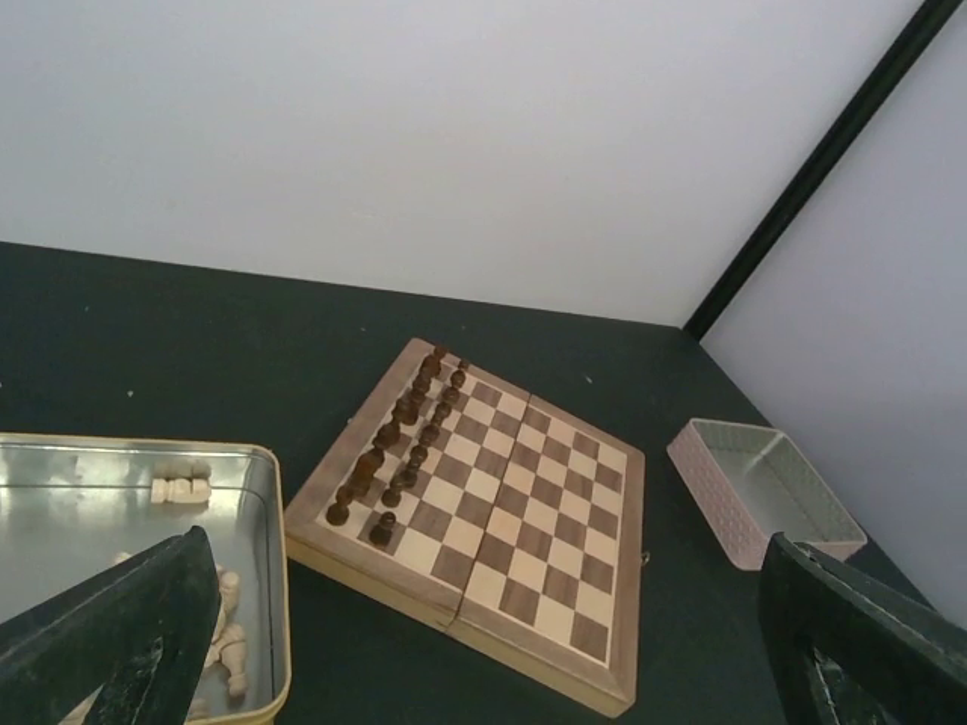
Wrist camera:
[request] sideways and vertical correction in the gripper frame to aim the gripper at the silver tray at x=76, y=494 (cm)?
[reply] 28 centimetres to the left, 18 centimetres down
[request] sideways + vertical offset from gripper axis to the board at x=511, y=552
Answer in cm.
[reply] 2 centimetres to the right, 27 centimetres down
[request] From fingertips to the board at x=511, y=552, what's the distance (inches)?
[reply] 16 inches
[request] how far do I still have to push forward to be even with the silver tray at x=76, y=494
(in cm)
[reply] 24 centimetres
